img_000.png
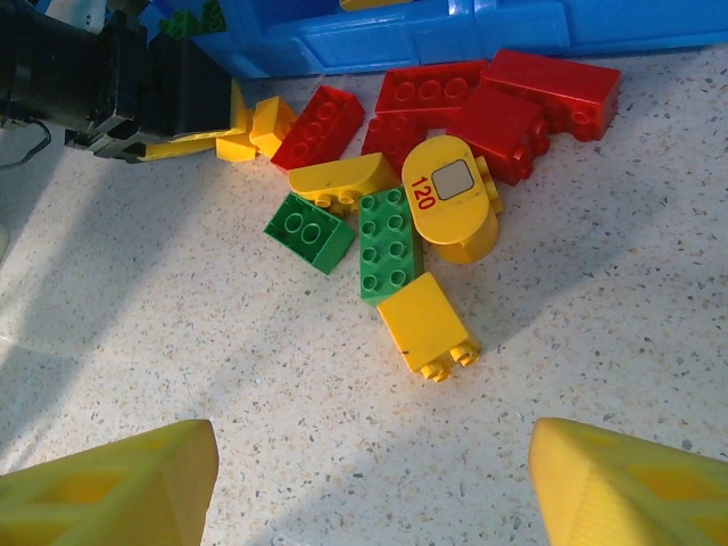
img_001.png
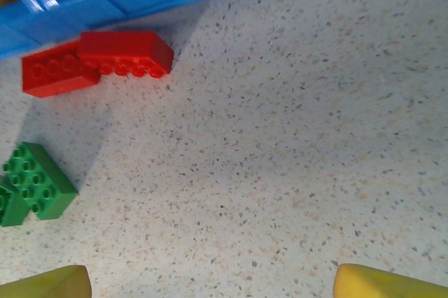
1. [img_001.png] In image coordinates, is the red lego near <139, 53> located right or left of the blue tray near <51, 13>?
Right
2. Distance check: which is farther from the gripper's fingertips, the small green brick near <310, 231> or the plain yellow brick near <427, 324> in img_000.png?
The small green brick
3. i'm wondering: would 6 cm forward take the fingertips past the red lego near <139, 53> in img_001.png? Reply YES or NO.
NO
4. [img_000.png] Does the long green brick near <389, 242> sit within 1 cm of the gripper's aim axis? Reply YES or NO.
NO
